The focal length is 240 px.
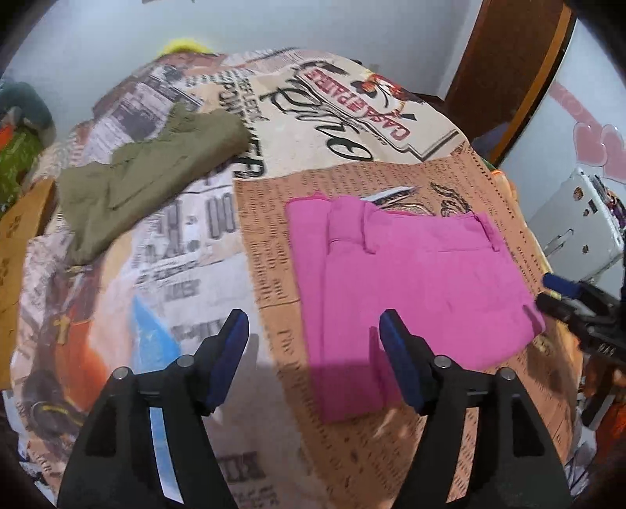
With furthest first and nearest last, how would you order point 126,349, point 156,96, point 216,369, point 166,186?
point 156,96 → point 166,186 → point 126,349 → point 216,369

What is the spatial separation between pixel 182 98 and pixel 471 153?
566 mm

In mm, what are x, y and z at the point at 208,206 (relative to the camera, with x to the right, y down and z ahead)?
(-111, -49, 233)

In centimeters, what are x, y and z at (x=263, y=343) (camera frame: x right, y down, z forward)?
(-3.5, 6.2, 15.5)

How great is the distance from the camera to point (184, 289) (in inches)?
6.58

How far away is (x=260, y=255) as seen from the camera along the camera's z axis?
0.200 m

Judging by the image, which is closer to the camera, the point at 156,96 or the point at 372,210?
the point at 372,210

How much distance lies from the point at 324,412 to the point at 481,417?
9.3 cm

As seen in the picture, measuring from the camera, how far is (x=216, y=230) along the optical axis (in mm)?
221

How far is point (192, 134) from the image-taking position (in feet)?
0.868

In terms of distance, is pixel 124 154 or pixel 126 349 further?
pixel 124 154

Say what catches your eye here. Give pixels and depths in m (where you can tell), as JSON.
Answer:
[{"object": "pink pants", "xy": [411, 282], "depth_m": 0.177}, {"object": "wooden door", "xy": [509, 67]}, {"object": "newspaper-print bedspread", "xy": [352, 129], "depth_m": 0.320}]

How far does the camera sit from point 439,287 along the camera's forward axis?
179 mm

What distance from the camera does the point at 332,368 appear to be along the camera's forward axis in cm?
13.5

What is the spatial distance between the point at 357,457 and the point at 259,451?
0.192 feet

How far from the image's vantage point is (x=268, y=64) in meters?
0.427

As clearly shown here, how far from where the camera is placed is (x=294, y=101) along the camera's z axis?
38.2 cm

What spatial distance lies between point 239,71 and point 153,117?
0.212m
